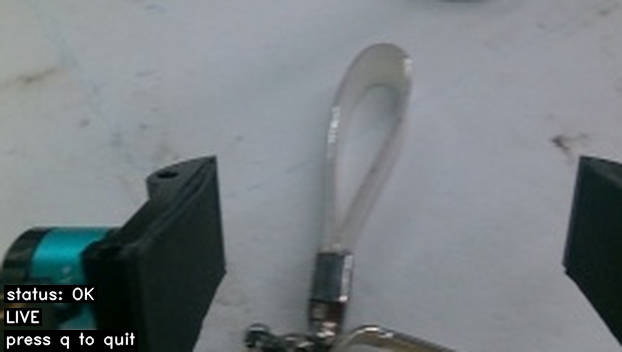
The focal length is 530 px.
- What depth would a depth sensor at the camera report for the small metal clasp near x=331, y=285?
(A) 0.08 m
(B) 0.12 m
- (B)
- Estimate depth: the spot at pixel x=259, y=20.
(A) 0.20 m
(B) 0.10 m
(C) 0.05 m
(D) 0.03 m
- (A)
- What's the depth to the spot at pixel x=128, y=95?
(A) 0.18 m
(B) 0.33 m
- (A)
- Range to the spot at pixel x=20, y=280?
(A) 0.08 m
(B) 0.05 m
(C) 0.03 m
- (A)
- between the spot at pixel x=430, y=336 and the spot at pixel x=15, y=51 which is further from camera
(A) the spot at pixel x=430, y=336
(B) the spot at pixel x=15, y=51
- (B)
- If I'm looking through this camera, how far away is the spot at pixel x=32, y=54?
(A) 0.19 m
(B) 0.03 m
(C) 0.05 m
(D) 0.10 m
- (A)
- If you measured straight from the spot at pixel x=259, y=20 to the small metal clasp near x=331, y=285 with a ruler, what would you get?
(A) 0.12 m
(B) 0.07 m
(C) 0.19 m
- (A)
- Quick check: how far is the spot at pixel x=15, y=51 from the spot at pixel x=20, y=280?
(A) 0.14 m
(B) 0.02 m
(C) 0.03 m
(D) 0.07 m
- (A)
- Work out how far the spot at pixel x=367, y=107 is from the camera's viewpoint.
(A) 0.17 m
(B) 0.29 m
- (A)
